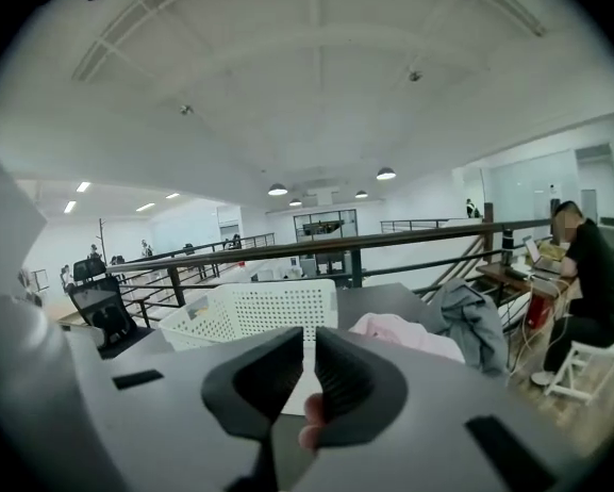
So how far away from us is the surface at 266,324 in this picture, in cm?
Around 46.2 cm
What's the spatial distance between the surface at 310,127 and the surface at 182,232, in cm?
Around 556.7 cm
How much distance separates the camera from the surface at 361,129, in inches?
Around 132.5 in
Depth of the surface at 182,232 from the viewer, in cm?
Around 515.9 cm
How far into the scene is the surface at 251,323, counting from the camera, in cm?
Around 47.0 cm
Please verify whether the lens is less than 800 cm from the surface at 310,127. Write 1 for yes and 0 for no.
1
